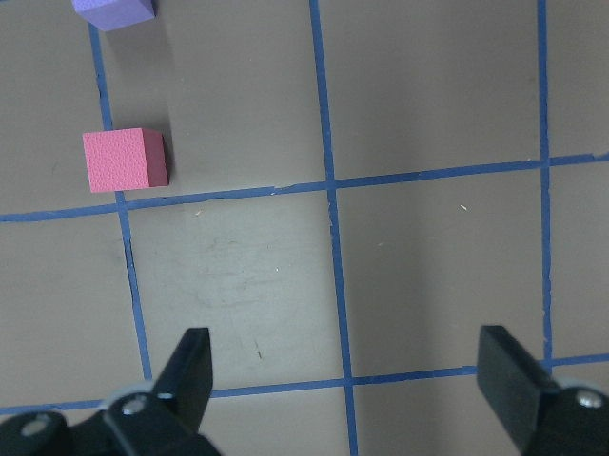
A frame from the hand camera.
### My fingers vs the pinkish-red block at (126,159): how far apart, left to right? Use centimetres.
Best guess: 20.2 centimetres left.

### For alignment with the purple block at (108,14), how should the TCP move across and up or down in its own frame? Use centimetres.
Shift 22.1 centimetres left and 18.7 centimetres up.

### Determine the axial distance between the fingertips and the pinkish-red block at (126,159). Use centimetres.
Close to 29.2 centimetres.

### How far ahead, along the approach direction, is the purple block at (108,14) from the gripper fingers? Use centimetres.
Close to 32.2 centimetres.

